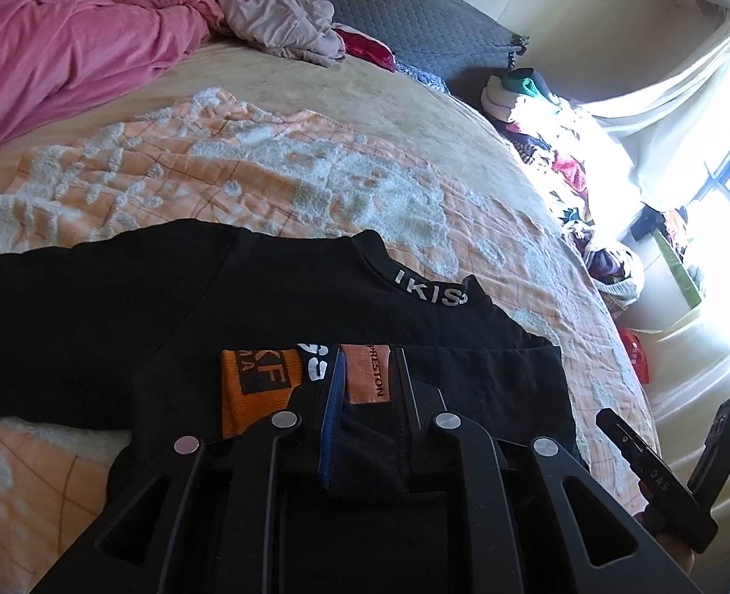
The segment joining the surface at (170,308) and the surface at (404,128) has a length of 27.1 in.
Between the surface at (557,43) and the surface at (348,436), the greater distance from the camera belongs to the surface at (557,43).
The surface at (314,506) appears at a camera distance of 6.0 in.
